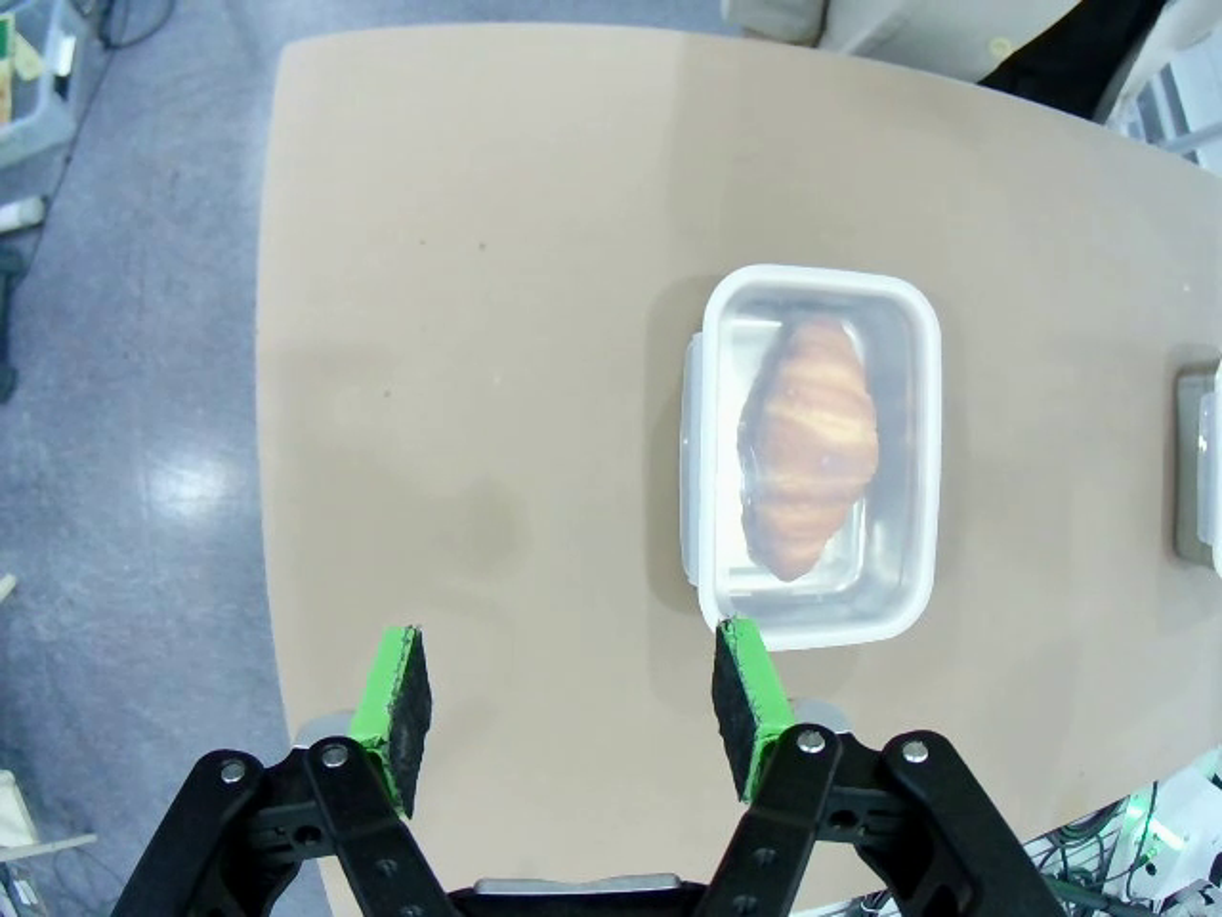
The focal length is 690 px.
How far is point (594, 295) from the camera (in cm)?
37.0
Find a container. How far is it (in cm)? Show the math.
Location: (867, 587)
Edge pixels: (810, 268), (810, 646)
Apparent size = 646 - 268 = 378 px
True size ≈ 21.0 cm
Distance from the camera = focal length × true size / apparent size = 690 × 21.0 / 378 = 38.3 cm
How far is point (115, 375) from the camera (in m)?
1.115
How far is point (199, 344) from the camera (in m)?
1.135
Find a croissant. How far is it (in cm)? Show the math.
Location: (808, 434)
Edge pixels: (802, 322), (814, 567)
Apparent size = √((814 - 802)² + (567 - 322)²) = 245 px
True size ≈ 13.8 cm
Distance from the camera = focal length × true size / apparent size = 690 × 13.8 / 245 = 38.9 cm
